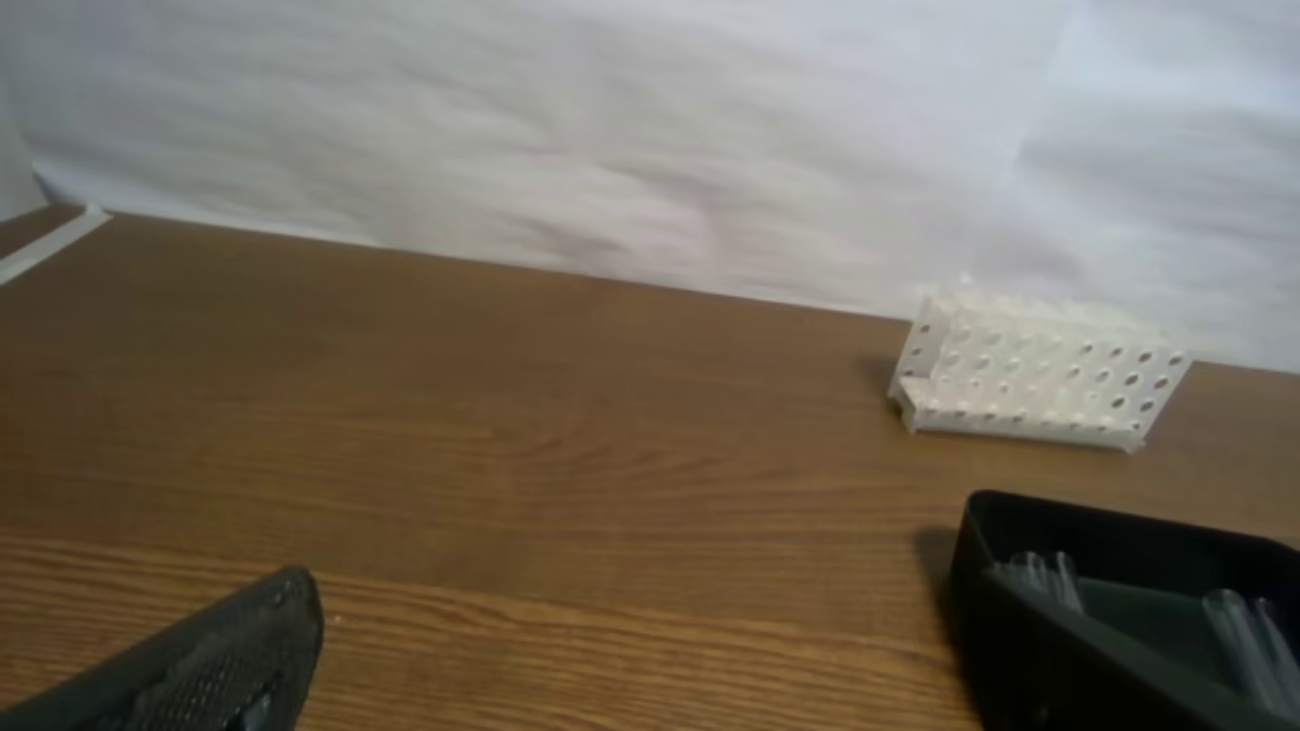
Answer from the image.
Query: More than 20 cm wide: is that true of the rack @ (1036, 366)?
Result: No
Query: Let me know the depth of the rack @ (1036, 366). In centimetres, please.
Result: The rack @ (1036, 366) sits about 44.8 cm away.
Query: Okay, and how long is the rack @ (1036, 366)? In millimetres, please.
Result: Around 186 mm long.
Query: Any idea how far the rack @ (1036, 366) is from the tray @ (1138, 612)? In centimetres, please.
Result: roughly 16.8 cm
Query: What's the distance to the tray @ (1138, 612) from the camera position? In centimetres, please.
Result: The camera is 34.2 cm from the tray @ (1138, 612).
